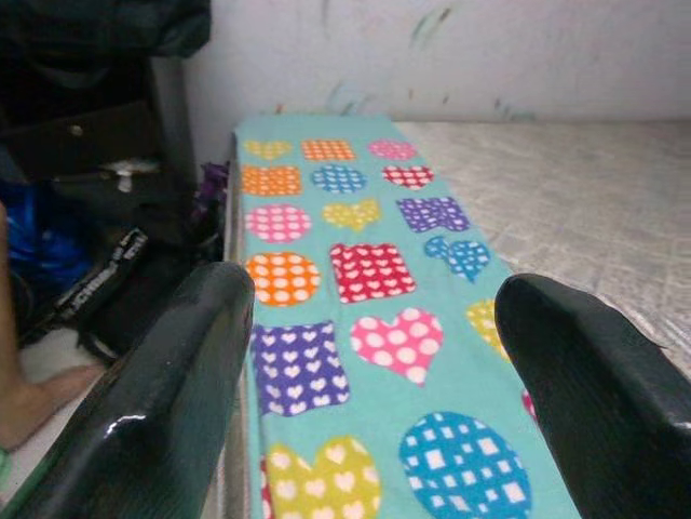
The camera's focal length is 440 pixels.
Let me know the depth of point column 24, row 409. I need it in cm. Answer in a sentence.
The scene depth at point column 24, row 409 is 84.1 centimeters.
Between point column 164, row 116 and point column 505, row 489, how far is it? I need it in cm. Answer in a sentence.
Between point column 505, row 489 and point column 164, row 116, the distance is 93.1 centimeters.
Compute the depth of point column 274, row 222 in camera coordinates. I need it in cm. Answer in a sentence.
Seen from the camera, point column 274, row 222 lies at a depth of 83.2 centimeters.
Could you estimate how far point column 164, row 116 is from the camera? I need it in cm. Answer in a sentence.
In camera coordinates, point column 164, row 116 has a depth of 95.3 centimeters.
